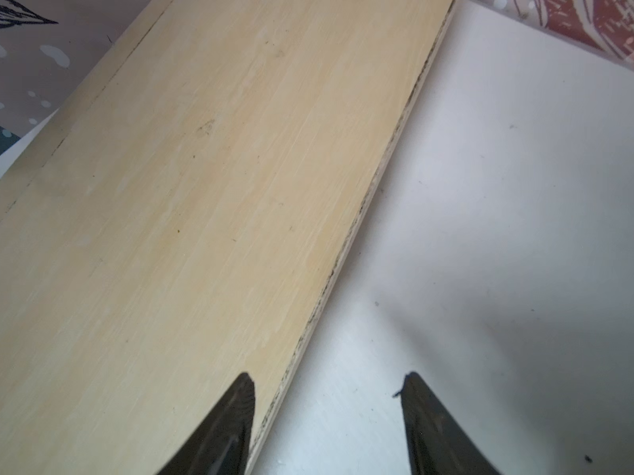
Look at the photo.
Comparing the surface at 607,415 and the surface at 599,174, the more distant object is the surface at 599,174.
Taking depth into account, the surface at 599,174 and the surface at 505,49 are 11.6 cm apart.
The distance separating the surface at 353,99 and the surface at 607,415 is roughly 22.3 cm.
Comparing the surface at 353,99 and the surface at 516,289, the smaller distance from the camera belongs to the surface at 516,289.
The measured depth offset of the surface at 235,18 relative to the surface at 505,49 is 6.3 cm.
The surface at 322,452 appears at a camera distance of 15.1 cm.
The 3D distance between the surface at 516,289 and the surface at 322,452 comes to 14.2 cm.
